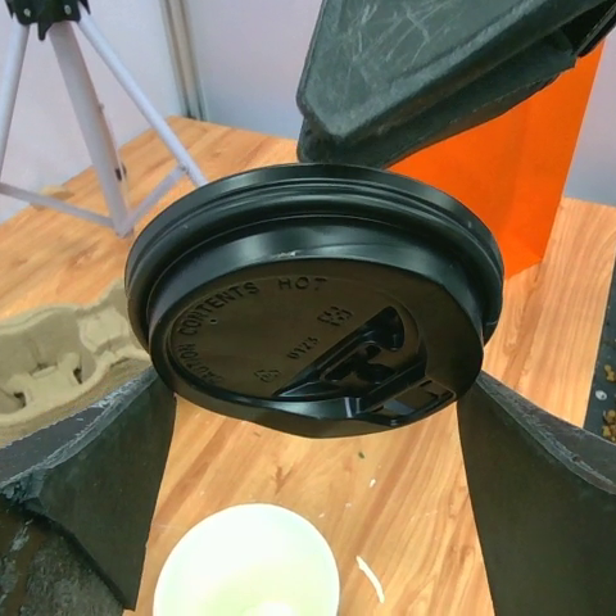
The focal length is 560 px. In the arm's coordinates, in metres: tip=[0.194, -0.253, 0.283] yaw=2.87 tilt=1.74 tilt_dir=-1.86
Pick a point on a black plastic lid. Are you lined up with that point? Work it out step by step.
Black plastic lid: at (315, 295)
Where the gripper would land if lowered vertically: (318, 387)
Error right in the picture ~ 0.002 m
Error up in the picture ~ -0.016 m, after correcting for the viewing angle (in raw pixels, the point is above the landing spot)
Picture right, in the arm's axes = (cos(yaw), sin(yaw)) = (cos(2.87), sin(2.87)) = (-0.963, 0.268)
Picture up, in the arm's axes = (-sin(yaw), cos(yaw)) = (-0.268, -0.963)
Move = error right * picture right + error up * picture up = 0.002 * (-0.963, 0.268) + (-0.016) * (-0.268, -0.963) = (0.002, 0.016) m
New position = tip + move = (0.194, -0.253) + (0.002, 0.016) = (0.196, -0.237) m
Length of the move = sqrt(0.002**2 + 0.016**2) = 0.016 m
Lined up (within 0.02 m)? 0.016 < 0.02, so yes
